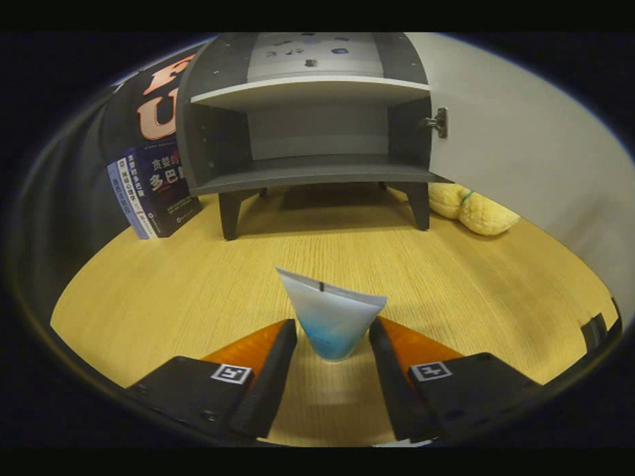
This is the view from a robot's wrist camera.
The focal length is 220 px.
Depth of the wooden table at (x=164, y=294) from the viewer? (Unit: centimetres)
About 21.7 cm
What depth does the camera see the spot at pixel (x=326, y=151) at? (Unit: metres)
About 0.424 m
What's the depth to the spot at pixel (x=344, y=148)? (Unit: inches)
About 16.6 in
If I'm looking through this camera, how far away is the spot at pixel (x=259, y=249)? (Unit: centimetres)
About 28.6 cm
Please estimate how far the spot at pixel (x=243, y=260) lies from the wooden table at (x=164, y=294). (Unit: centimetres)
About 11.7 cm
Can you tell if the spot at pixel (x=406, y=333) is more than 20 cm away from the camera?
No
